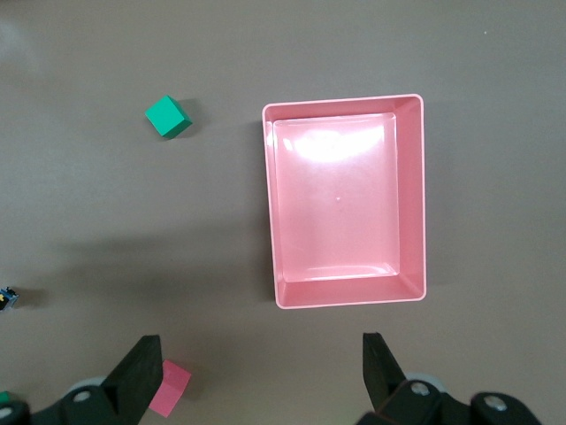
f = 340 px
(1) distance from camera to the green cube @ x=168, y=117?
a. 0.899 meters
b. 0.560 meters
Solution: b
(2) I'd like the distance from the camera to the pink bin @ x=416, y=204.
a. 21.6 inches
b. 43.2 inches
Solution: a
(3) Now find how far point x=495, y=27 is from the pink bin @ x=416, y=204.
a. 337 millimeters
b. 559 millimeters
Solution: a
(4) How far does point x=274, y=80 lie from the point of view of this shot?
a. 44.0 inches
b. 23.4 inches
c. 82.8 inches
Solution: b
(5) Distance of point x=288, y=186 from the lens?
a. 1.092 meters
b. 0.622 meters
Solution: b
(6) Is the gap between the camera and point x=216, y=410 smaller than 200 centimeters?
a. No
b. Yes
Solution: b
